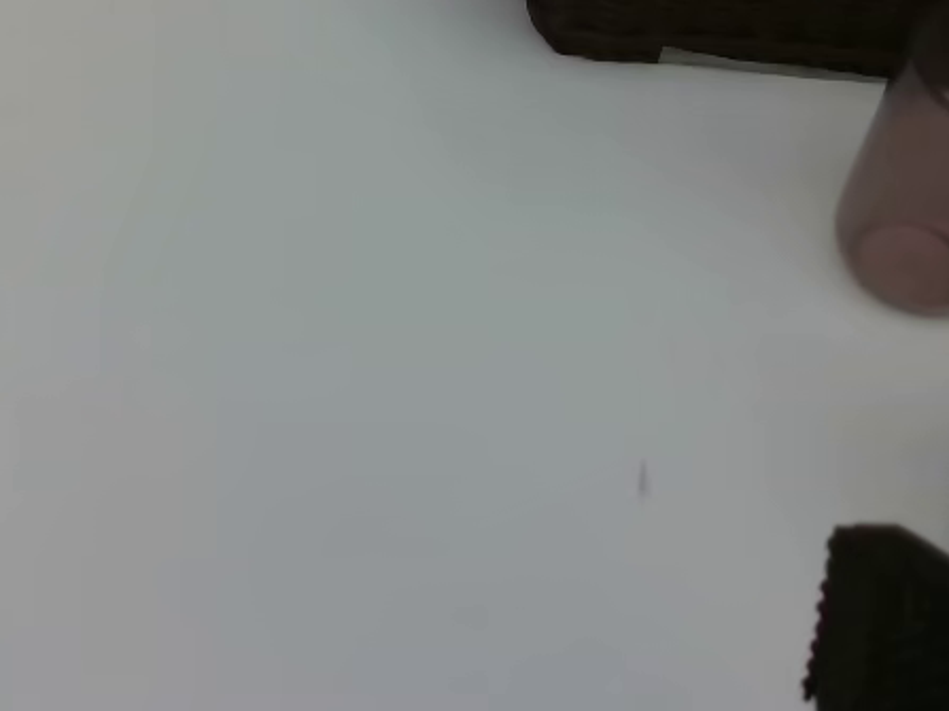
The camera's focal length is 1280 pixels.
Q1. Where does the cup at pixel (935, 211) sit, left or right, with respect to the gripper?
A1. right

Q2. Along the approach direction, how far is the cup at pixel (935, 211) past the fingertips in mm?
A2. 288 millimeters

